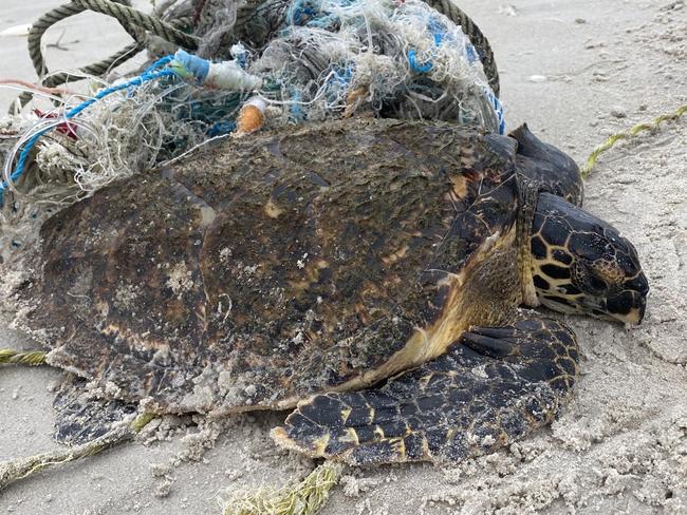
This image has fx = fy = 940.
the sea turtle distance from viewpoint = 69.9 centimeters.
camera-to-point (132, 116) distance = 78.2 centimeters.
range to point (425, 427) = 65.2 centimeters.
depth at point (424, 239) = 70.3 centimeters.
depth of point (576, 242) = 74.4 centimeters.
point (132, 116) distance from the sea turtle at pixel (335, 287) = 23.4 centimeters.
